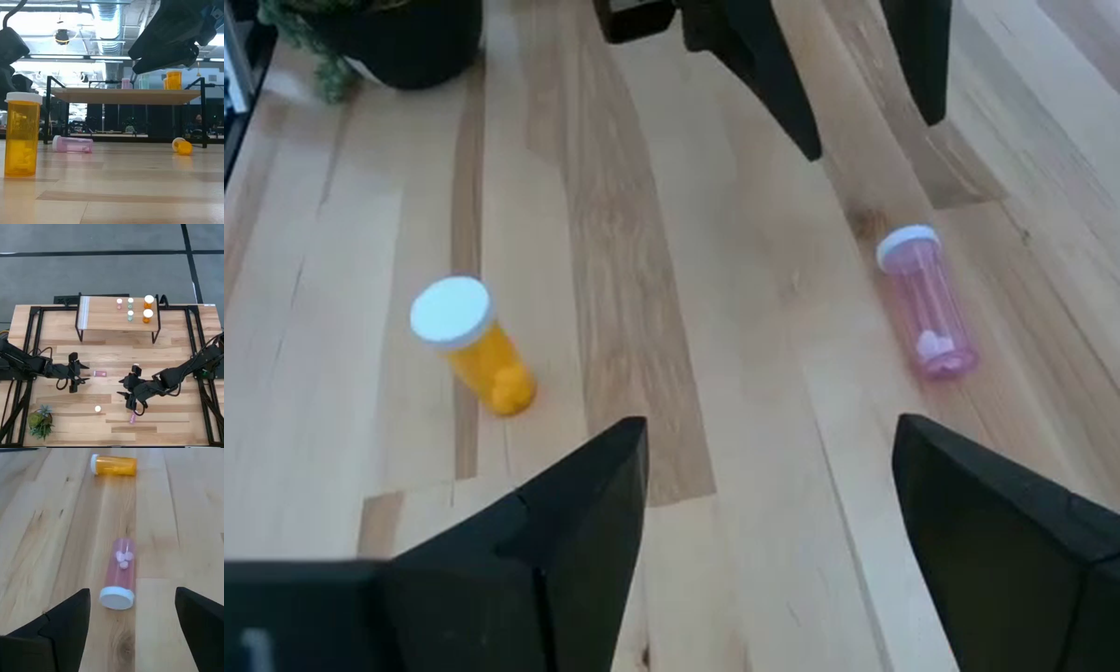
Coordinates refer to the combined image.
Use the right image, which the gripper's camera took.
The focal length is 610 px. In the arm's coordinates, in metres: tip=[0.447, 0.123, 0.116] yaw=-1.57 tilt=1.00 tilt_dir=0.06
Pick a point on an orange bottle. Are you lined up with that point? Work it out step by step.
Orange bottle: pixel (479, 346)
Spot straight below the gripper: (783, 600)
Gap right in the image ≈ -0.100 m
Gap up in the image ≈ 0.071 m
Image right, in the arm's axes = (cos(yaw), sin(yaw)) = (cos(-1.57), sin(-1.57)) = (0.001, -1.000)
Image up, in the arm's axes = (-sin(yaw), cos(yaw)) = (1.000, 0.001)
Move = gap right × image right + gap up × image up = -0.100 × (0.001, -1.000) + 0.071 × (1.000, 0.001) = (0.071, 0.100) m
Goal = tip + move = (0.447, 0.123) + (0.071, 0.100) = (0.518, 0.223) m
Length of the move = √(0.071² + 0.100²) = 0.123 m
Lined up (within 0.02 m)? 0.123 ≥ 0.02, so no
